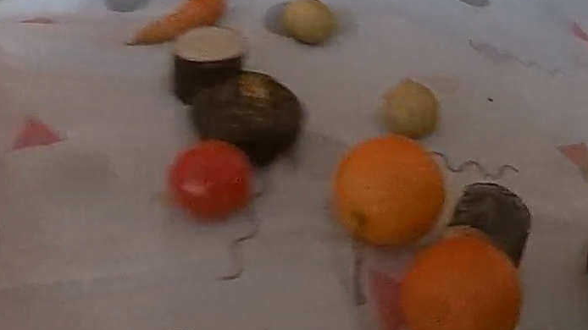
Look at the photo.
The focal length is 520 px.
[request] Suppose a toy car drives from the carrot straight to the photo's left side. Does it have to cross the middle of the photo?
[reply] no
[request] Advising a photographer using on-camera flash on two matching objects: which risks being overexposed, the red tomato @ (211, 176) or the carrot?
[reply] the red tomato
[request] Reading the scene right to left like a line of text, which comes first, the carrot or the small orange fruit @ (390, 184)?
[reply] the small orange fruit
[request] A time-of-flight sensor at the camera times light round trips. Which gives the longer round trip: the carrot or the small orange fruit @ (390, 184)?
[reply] the carrot
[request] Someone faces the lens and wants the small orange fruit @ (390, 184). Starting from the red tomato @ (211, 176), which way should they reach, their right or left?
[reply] left
